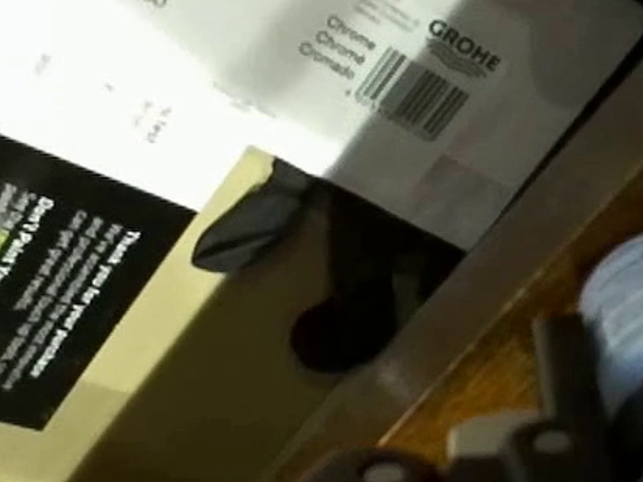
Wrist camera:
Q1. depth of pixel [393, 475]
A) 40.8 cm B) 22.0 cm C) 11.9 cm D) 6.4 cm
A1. C) 11.9 cm

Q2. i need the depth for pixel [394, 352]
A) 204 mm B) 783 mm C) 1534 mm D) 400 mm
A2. A) 204 mm

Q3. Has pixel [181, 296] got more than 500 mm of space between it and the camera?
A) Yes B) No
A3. B) No

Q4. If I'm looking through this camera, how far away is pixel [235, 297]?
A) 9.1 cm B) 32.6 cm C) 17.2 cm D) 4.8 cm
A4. B) 32.6 cm

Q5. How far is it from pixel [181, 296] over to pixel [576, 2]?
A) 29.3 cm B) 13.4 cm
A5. B) 13.4 cm

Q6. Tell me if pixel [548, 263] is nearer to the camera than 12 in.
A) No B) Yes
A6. B) Yes

